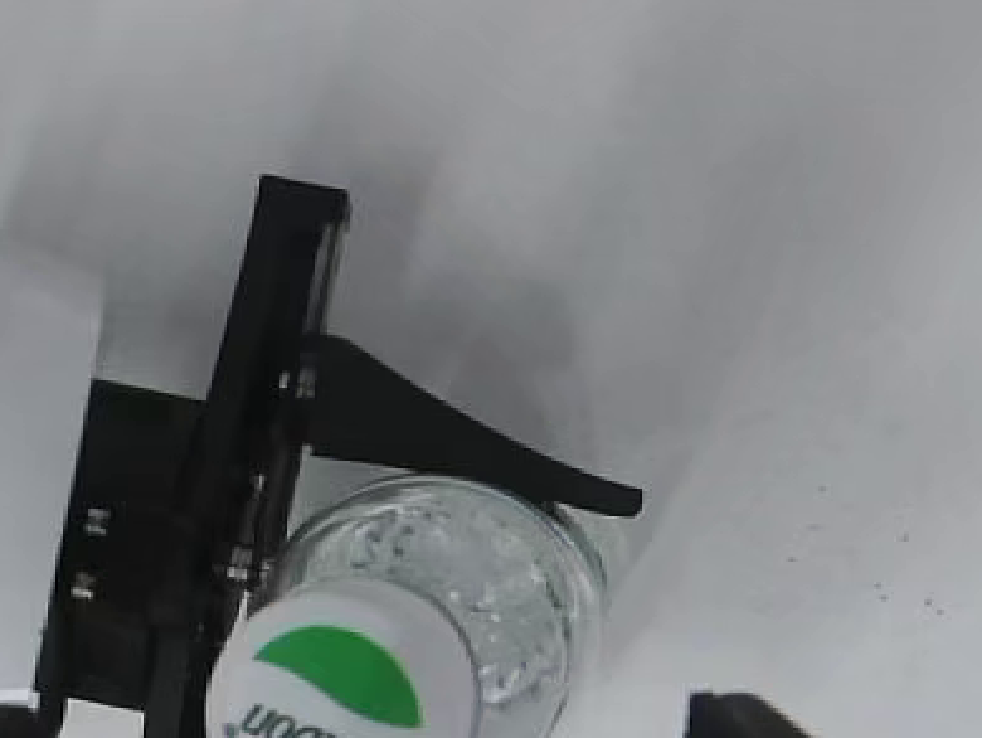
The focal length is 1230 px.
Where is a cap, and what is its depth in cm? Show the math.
Position in the image: (346, 696)
Endpoints: (207, 712), (477, 712)
Size in the image = 477 - 207 = 270 px
Actual size ~ 3.3 cm
Distance from the camera = focal length * actual size / size in the image = 1230 * 3.3 / 270 = 15.0 cm
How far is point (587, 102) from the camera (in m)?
0.299
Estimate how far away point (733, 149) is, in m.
0.293
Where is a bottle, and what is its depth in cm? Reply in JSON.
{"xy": [416, 651], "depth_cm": 14.7}
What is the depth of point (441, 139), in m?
0.308
